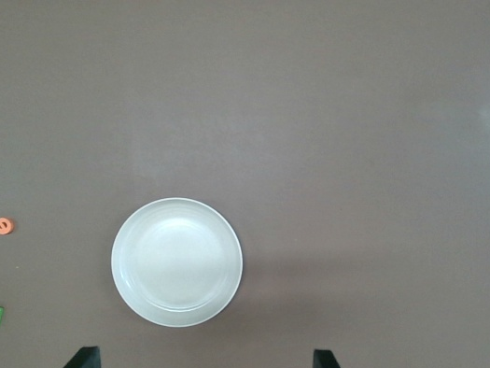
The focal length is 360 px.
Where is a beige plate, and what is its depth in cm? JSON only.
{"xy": [175, 261], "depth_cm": 56.5}
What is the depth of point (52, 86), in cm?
54.5
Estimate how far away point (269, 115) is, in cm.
55.3
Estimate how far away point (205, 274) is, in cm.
56.5
